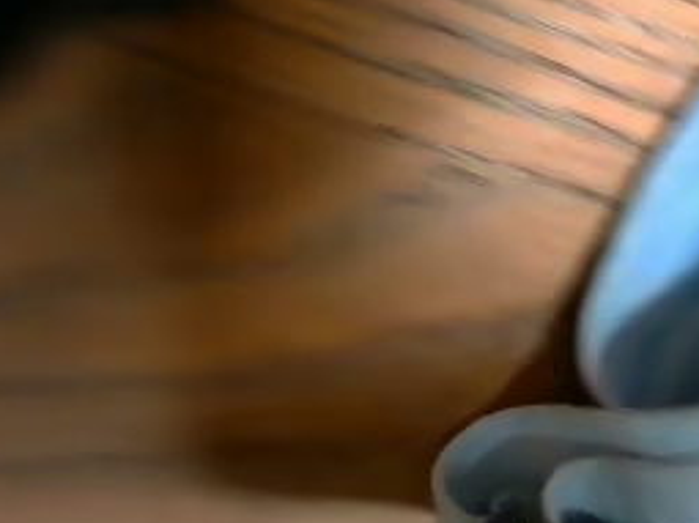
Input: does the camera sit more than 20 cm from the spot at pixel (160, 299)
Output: no
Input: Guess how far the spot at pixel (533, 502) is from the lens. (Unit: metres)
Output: It's about 0.099 m away.
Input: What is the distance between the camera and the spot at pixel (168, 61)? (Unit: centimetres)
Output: Maybe 9.4 cm.
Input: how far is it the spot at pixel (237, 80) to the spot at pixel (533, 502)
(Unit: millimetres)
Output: ~55 mm
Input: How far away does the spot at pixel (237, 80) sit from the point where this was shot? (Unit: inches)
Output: Looks like 3.7 in.
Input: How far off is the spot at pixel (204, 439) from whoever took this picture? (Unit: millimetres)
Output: Its depth is about 104 mm.
